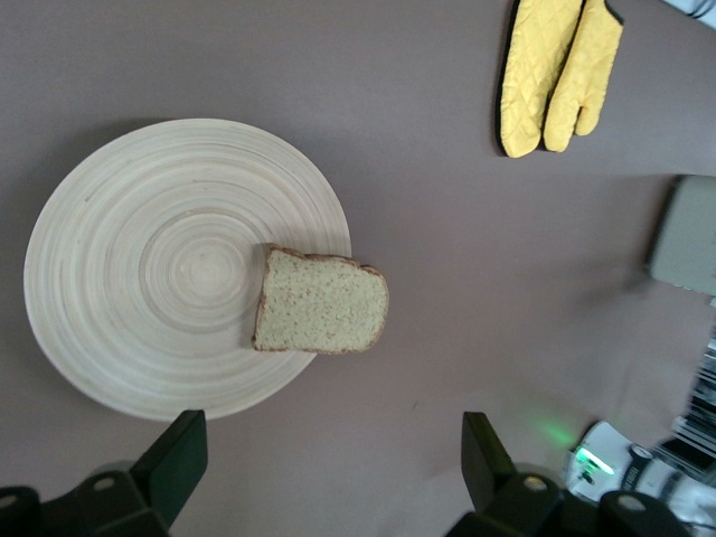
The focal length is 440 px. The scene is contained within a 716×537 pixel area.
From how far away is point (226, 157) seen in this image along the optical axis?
405 millimetres

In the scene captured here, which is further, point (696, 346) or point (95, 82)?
point (696, 346)

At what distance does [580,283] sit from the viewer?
885mm

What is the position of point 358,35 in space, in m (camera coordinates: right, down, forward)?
(-0.003, -0.259, 0.469)

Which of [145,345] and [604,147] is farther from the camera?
[604,147]

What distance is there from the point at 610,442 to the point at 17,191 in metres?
1.279

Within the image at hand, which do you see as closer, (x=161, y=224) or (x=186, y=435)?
(x=186, y=435)

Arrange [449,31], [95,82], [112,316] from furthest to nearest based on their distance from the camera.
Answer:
[449,31]
[112,316]
[95,82]

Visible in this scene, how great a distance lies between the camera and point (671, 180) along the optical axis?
981 millimetres

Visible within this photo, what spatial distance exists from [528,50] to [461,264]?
0.311 meters

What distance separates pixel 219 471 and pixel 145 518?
0.513 metres

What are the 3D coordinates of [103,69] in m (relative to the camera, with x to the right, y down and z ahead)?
(-0.215, -0.169, 0.357)

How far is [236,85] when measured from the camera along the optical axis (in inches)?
16.48

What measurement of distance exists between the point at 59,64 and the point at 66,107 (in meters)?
0.032

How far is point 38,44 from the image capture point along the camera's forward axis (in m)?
0.331

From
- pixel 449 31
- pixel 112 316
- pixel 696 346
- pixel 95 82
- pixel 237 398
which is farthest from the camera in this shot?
pixel 696 346

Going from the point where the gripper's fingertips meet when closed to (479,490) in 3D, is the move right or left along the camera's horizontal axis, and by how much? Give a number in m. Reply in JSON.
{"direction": "right", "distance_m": 0.045}

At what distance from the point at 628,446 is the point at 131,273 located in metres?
1.193

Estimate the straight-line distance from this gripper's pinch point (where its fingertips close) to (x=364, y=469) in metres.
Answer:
0.578

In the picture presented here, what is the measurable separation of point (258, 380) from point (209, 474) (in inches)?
5.92

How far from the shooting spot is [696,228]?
36.97 inches

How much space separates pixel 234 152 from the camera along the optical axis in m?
0.406

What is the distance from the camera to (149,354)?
16.86 inches

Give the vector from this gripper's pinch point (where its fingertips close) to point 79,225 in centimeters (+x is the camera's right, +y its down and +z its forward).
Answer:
(-22.5, -10.2, 19.6)

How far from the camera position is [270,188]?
1.443 ft

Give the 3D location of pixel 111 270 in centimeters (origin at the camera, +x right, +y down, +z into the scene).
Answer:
(-22.8, -0.3, 39.2)

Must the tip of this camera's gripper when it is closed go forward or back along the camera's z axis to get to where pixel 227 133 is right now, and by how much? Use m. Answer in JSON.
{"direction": "forward", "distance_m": 0.232}
